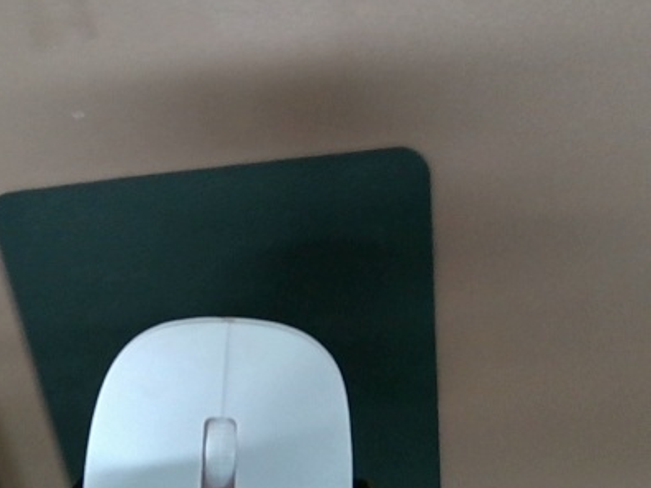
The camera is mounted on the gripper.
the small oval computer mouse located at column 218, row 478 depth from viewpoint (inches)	5.1
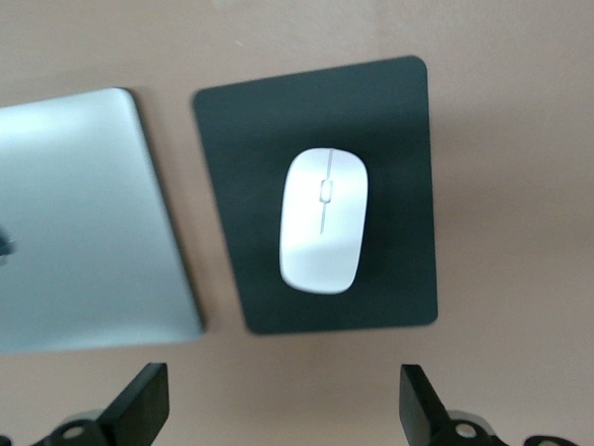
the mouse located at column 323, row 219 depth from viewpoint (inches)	11.0
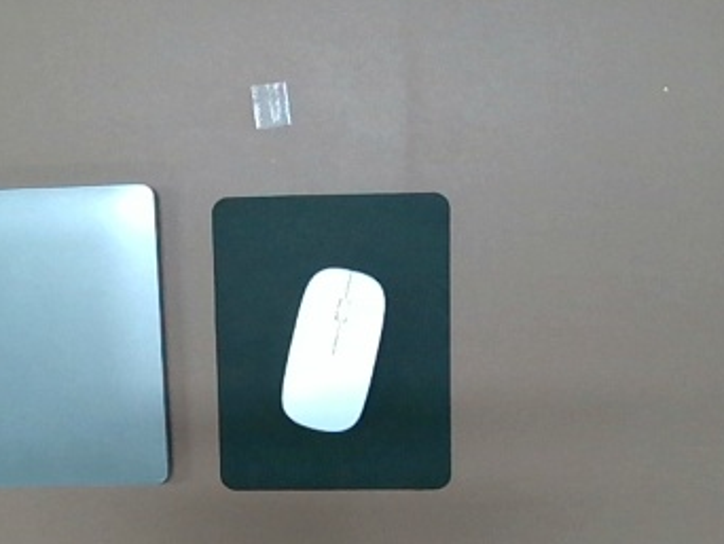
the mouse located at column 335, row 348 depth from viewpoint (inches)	21.9
